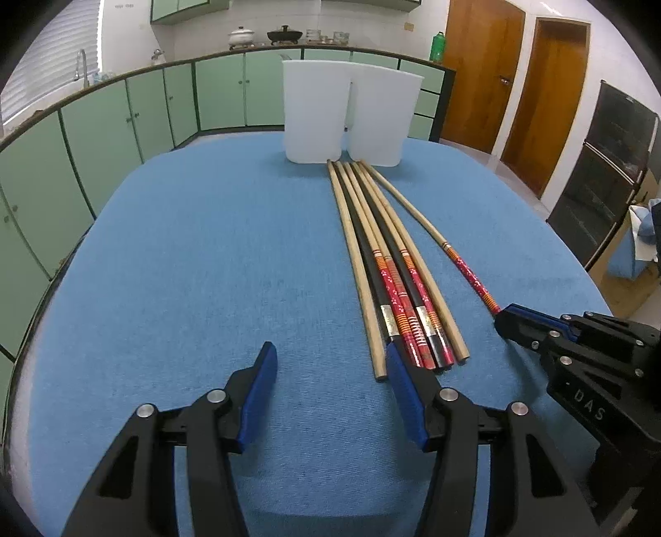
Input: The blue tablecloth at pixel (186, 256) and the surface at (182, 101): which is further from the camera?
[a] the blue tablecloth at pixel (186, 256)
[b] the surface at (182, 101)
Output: b
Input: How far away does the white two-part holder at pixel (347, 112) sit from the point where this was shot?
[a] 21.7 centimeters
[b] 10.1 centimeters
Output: a
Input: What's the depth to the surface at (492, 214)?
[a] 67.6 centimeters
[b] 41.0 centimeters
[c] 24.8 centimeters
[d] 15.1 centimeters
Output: c
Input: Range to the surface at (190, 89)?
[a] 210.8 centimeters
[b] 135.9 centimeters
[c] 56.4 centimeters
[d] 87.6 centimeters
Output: b
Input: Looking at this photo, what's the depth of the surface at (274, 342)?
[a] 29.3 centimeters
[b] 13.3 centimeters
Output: b
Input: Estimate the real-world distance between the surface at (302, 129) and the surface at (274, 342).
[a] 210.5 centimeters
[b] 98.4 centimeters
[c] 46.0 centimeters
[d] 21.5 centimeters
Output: d
